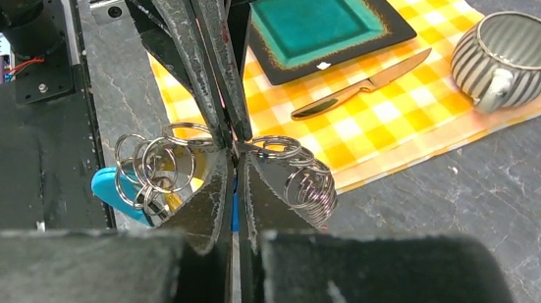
The distance from the gripper fingertips to the knife at pixel (400, 69) is what (cm)? Tell me briefly. My estimate: 39.1 cm.
